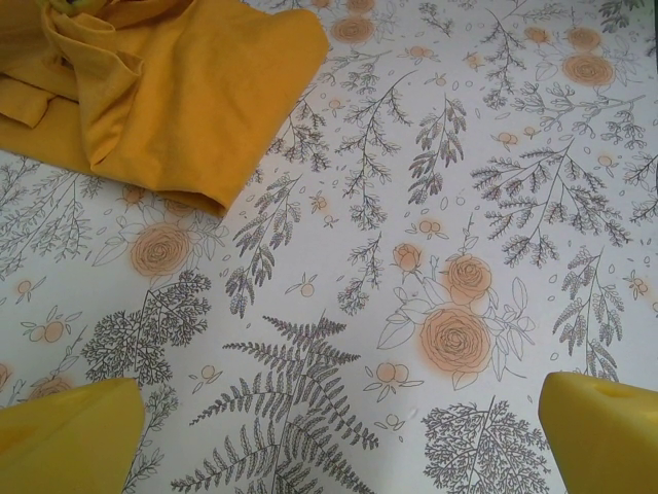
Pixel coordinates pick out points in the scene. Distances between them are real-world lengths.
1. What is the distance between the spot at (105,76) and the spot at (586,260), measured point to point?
Roughly 34.2 centimeters.
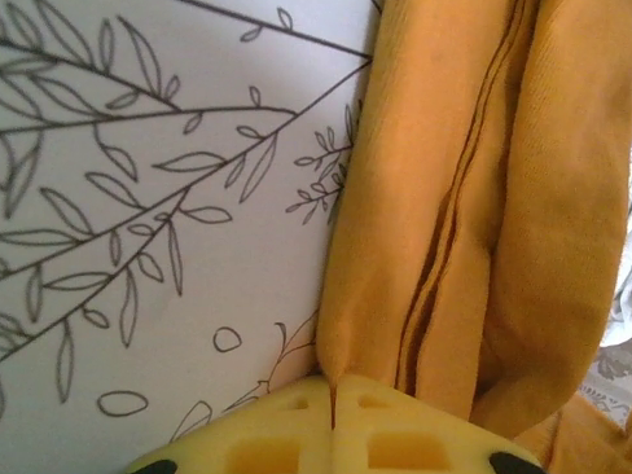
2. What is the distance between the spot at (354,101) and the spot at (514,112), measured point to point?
Roughly 3.9 centimeters.
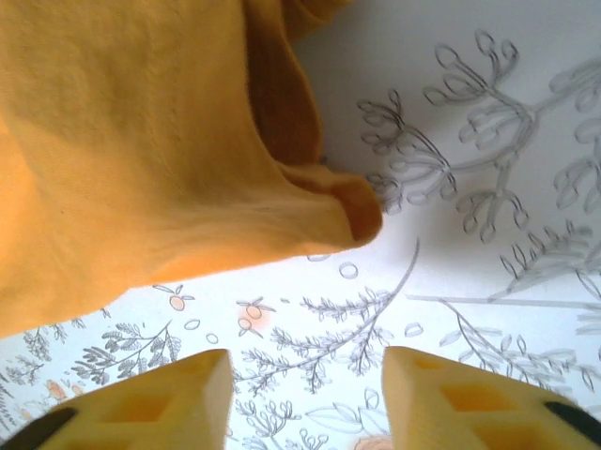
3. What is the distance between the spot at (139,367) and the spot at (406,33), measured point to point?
Roughly 20.4 centimeters.
